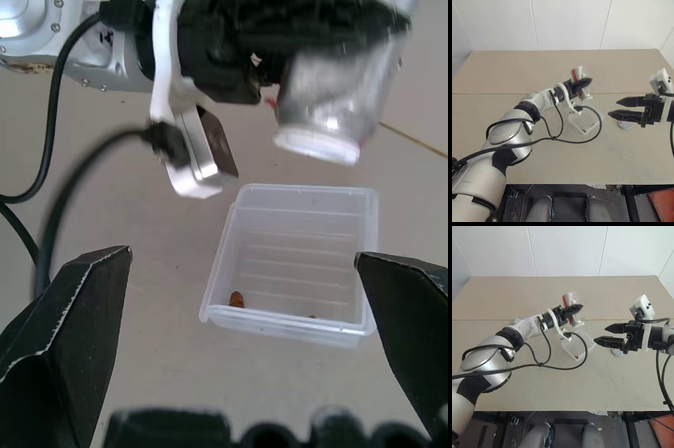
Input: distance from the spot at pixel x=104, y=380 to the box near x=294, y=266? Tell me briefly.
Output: approx 20.8 cm
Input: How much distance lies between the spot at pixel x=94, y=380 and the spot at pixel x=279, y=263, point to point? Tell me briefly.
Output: Around 21.3 cm.
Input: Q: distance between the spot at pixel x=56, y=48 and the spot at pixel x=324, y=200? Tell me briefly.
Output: It's about 20.7 cm.
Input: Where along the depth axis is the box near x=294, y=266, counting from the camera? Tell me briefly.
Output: It's about 27.1 cm away.
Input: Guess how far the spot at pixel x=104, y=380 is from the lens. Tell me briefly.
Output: Around 7.7 cm.
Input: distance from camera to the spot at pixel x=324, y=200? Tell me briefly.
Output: It's 28.8 cm away.
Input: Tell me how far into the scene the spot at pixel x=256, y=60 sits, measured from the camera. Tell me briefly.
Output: Its depth is about 15.9 cm.
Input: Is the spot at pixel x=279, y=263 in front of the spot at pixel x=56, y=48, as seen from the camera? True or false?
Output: False.
